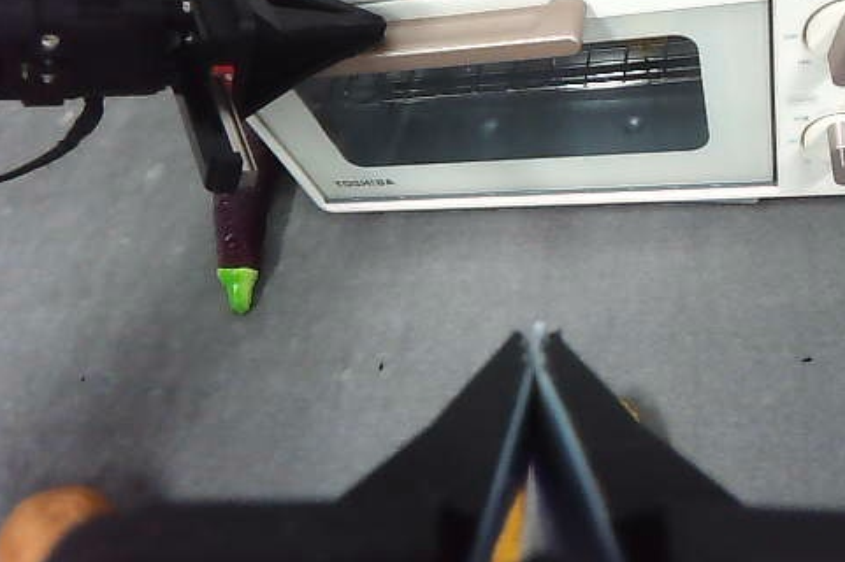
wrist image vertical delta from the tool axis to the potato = 9.4 in down.
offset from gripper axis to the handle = 1.0 in to the left, 0.4 in up.
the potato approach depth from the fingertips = 8.0 in.
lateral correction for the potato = Left.
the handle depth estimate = 13.9 in.
